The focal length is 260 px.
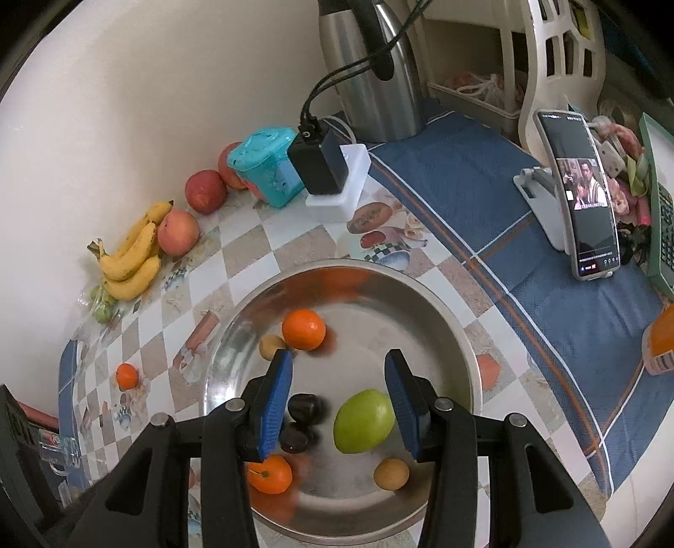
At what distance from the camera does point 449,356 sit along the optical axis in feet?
0.556

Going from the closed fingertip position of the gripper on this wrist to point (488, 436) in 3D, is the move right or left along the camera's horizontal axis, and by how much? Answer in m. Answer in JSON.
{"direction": "right", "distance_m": 0.047}

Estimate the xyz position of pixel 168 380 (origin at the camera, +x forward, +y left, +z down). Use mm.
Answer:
(268, 216, 117)

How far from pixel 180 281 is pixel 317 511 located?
34.4 centimetres

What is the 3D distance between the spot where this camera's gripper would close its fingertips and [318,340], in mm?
83

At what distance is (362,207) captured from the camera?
0.287 m

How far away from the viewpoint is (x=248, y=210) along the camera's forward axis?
1.163 feet

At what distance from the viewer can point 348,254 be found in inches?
10.27

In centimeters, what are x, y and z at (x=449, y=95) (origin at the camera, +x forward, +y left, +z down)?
(35.5, -21.8, -37.1)

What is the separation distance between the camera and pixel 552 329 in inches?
6.37

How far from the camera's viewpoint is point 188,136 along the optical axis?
344 millimetres

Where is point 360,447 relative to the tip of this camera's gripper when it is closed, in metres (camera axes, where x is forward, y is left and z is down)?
(0.028, -0.016, 0.074)

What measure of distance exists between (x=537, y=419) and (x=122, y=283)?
0.603 m

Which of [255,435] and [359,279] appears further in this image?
[359,279]

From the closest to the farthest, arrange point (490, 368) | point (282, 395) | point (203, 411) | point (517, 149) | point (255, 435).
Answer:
point (255, 435), point (282, 395), point (490, 368), point (203, 411), point (517, 149)

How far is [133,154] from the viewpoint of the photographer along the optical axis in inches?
12.23

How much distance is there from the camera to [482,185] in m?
0.248

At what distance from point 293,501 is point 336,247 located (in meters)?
0.251

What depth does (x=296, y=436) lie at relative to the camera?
17.8 centimetres

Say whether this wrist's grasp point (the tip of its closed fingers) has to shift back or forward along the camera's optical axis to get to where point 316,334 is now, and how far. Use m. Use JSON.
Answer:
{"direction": "forward", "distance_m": 0.079}

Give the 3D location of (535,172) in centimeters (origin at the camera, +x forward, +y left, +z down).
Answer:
(20.8, -23.0, -13.5)

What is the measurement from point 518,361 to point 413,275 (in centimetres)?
12.2

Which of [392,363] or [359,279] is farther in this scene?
[359,279]

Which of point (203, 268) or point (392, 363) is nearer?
point (392, 363)

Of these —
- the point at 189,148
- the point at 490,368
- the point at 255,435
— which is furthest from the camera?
the point at 189,148

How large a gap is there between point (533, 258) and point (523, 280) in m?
0.029

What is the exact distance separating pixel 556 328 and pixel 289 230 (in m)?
0.305
